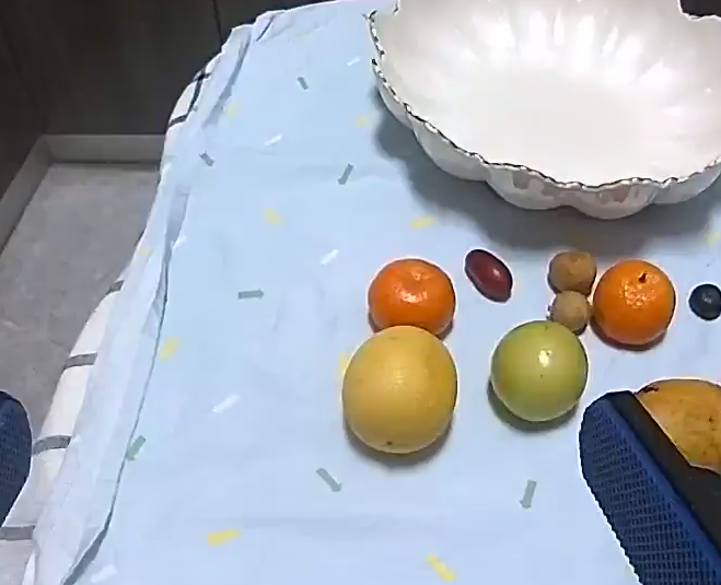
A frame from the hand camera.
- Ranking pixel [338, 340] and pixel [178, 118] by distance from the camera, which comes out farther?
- Pixel [178, 118]
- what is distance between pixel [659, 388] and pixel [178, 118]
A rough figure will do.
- Roughly 39 centimetres
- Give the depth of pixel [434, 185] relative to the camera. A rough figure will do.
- Roughly 43 centimetres
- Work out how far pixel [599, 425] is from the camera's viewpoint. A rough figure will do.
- Roughly 11 centimetres
